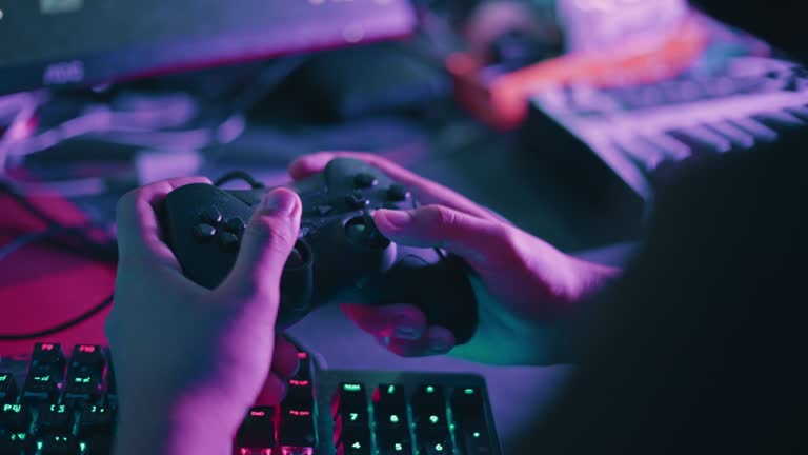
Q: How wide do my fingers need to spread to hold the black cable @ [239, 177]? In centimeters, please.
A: 0.4 centimetres or so.
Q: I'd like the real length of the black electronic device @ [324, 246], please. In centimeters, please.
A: Approximately 14.0 centimetres.
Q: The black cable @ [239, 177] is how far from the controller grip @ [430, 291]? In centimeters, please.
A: That's roughly 11.4 centimetres.
